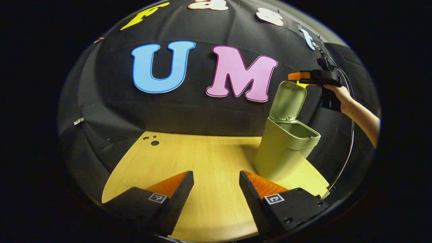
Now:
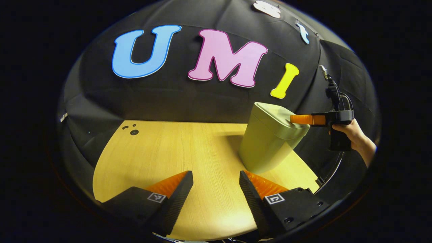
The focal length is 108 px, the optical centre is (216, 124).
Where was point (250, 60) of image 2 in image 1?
[263, 75]
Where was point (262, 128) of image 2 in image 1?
[274, 140]
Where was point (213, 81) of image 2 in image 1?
[229, 97]
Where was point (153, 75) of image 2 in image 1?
[174, 91]
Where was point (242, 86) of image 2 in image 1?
[257, 101]
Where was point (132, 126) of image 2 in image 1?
[153, 137]
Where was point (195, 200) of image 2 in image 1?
[209, 205]
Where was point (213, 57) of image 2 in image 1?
[228, 74]
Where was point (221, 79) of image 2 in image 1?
[236, 95]
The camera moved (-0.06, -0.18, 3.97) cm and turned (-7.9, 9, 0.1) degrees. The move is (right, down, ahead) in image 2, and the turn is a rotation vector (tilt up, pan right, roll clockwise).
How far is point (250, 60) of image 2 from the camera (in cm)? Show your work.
Match in image 1: (263, 75)
Lens distortion: too large to triangulate
Depth by eye ≈ 40.8 cm
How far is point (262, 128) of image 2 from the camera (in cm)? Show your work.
Match in image 1: (274, 140)
Lens distortion: too large to triangulate
Depth by eye ≈ 34.0 cm
